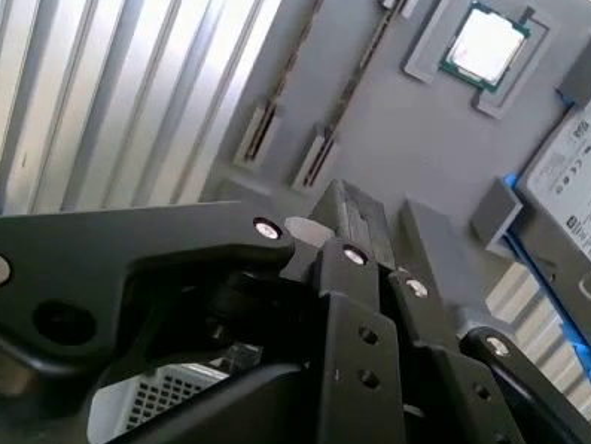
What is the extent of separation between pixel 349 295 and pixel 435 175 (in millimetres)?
264

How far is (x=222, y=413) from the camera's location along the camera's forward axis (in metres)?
0.075

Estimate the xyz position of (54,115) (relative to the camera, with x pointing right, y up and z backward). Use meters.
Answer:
(-0.139, 0.061, -0.347)

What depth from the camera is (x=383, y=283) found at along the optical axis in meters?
0.122

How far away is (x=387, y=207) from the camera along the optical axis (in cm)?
36.3

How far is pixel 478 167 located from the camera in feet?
1.152

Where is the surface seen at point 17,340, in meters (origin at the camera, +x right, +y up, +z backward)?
(-0.030, -0.013, -0.064)

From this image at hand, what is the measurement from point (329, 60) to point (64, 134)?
0.162 meters

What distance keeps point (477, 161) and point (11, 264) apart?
31.3cm

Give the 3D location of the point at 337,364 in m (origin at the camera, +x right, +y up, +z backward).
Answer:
(0.006, -0.020, -0.084)

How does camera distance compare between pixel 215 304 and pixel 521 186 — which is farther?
pixel 521 186

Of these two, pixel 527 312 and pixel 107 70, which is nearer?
pixel 107 70

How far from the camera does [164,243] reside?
3.63 inches

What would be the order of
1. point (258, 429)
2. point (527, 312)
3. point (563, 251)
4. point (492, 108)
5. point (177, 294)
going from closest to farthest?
point (258, 429) → point (177, 294) → point (563, 251) → point (492, 108) → point (527, 312)

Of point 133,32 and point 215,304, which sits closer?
point 215,304

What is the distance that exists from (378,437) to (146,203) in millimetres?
320

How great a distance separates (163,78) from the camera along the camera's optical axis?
1.103ft

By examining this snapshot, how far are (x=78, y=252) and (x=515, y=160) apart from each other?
0.315 meters

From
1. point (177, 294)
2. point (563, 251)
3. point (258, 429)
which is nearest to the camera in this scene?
point (258, 429)

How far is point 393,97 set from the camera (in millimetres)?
332

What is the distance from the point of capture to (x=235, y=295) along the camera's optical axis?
0.105m

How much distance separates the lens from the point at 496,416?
0.282 feet

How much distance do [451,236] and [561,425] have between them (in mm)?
247
